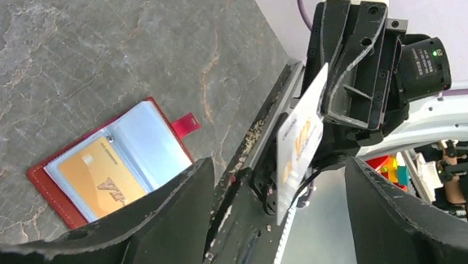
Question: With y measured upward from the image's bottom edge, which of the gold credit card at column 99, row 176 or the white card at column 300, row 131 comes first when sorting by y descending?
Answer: the white card

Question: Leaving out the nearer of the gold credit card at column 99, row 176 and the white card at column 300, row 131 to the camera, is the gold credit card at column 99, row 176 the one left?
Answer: yes

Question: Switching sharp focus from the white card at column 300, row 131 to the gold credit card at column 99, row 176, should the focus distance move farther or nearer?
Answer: farther

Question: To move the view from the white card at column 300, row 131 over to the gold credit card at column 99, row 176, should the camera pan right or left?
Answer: left

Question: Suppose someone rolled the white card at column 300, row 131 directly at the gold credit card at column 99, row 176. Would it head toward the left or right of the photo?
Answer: left

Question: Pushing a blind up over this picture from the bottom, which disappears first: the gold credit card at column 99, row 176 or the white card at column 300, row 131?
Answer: the gold credit card

